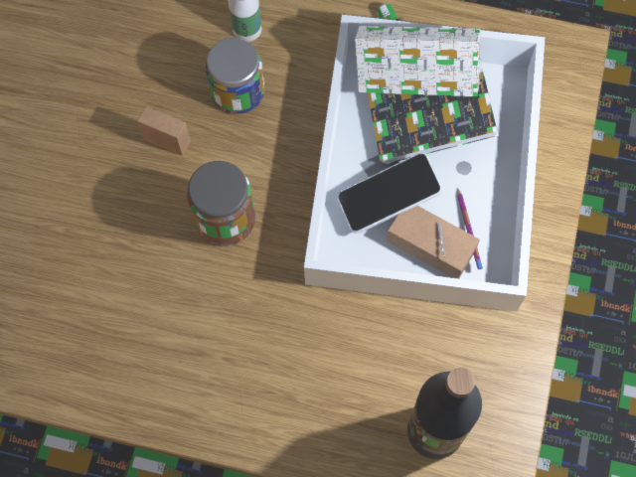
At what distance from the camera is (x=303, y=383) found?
1.450 m

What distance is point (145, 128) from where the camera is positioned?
1535 mm

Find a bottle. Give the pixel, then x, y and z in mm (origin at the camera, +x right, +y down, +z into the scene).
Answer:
(444, 413), at (145, 201, 1211)

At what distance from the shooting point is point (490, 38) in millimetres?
1552

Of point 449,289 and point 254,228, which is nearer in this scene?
point 449,289

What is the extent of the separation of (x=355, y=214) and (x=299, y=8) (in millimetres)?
372

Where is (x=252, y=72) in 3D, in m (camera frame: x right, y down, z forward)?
(-0.093, -0.238, 1.511)

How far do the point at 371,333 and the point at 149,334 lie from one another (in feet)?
1.016

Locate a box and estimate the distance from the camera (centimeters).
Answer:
(418, 61), 148.5 centimeters

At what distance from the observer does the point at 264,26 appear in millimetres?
1649

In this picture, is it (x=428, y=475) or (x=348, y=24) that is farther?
(x=348, y=24)

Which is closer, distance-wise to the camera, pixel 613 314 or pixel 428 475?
pixel 428 475

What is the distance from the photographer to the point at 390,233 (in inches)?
58.31

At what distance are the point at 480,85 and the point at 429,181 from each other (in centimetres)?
16.8

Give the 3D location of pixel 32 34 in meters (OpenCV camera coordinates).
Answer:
(-0.446, -0.319, 1.648)

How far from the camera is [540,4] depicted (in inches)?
101.09

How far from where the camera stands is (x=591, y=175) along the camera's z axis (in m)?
2.408

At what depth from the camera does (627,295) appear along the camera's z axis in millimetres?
2307

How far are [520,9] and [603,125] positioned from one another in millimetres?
359
